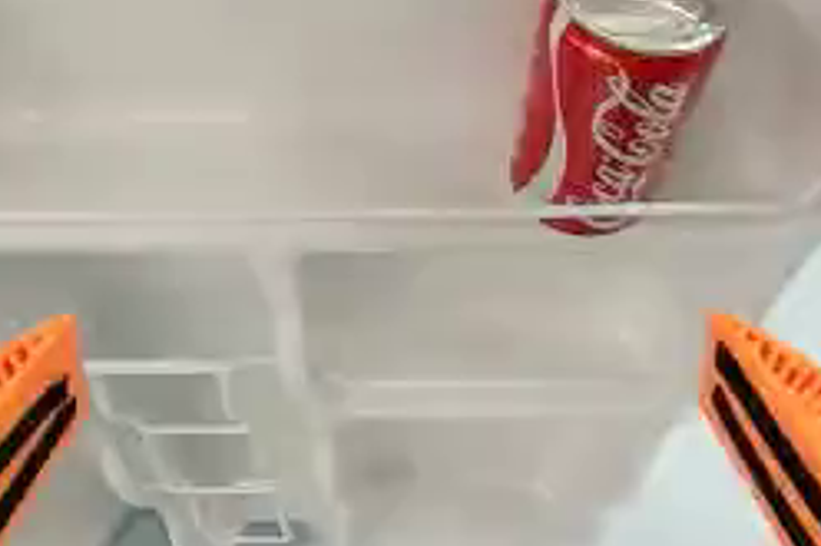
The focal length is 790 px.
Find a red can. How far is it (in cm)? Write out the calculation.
Location: (630, 31)
Endpoints: (534, 57), (700, 88)
Size in pixels = √((700 - 534)² + (88 - 57)²) = 169 px
True size ≈ 5.1 cm
Distance = focal length × true size / size in pixels = 790 × 5.1 / 169 = 23.8 cm
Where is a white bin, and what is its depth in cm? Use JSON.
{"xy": [173, 81], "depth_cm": 31.9}
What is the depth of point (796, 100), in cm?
29.8
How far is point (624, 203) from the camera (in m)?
0.281
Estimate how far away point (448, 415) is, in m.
0.467
